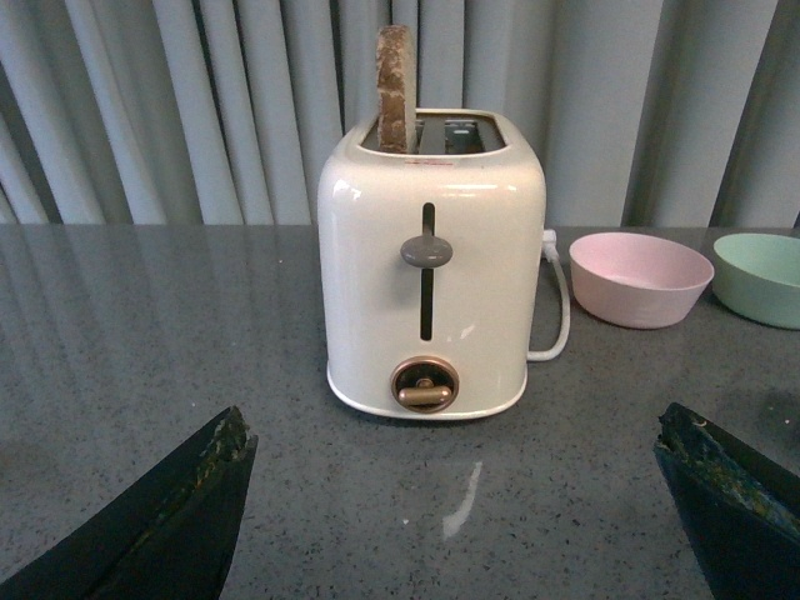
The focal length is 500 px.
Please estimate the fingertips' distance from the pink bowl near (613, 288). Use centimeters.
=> Roughly 33.8 centimeters.
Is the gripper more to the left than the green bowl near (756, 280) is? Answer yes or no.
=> Yes.
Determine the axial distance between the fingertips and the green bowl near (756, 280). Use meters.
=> Roughly 0.282 meters.
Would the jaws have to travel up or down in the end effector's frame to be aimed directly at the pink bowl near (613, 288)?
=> Down.
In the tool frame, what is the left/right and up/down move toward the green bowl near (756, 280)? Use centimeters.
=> Right by 28.3 centimeters and down by 11.3 centimeters.
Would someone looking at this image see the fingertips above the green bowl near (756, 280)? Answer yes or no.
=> No.
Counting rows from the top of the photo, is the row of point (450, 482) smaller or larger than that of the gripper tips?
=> Larger.
